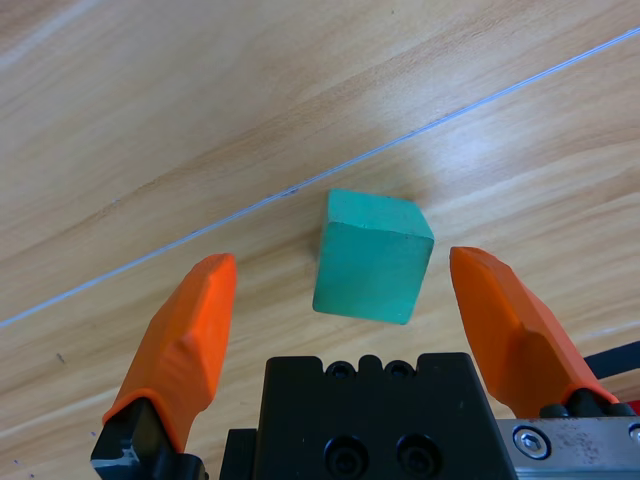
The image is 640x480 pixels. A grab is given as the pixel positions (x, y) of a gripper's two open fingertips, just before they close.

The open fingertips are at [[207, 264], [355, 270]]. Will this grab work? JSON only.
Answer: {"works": false, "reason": "finger_hits_object"}

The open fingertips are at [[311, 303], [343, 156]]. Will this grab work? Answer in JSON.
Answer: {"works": true}

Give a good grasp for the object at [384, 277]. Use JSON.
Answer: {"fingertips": [[294, 232], [434, 253]]}

